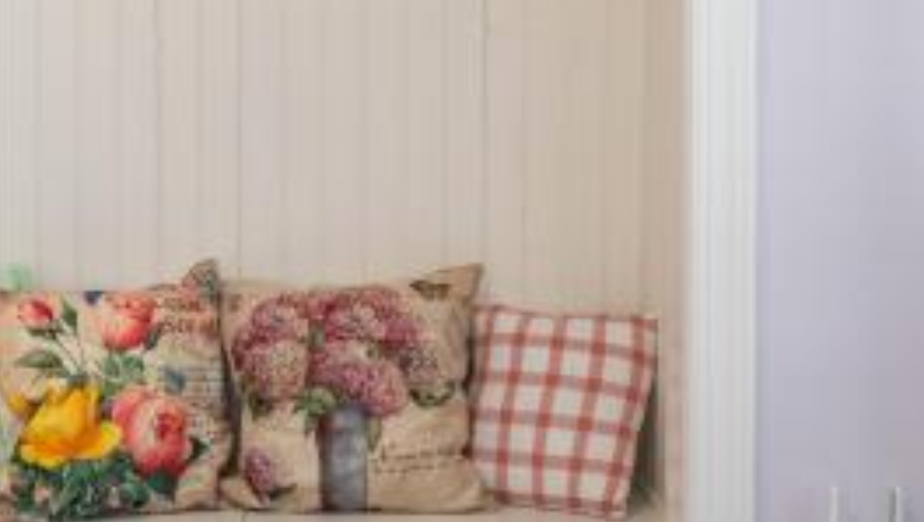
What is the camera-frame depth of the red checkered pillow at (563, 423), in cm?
330.5
